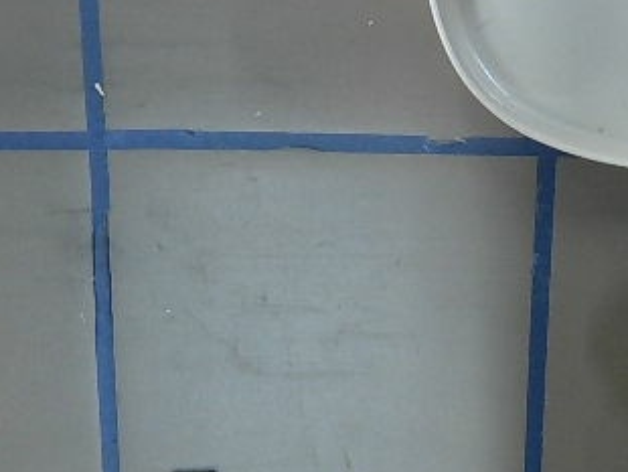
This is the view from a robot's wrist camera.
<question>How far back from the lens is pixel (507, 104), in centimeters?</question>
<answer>47.2</answer>
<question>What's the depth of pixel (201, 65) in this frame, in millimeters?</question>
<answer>510</answer>
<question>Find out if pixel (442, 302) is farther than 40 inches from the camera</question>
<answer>No</answer>
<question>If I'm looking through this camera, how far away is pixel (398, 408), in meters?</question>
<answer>0.524</answer>
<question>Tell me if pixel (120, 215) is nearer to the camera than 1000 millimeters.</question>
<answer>Yes</answer>
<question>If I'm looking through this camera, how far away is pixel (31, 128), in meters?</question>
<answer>0.529</answer>
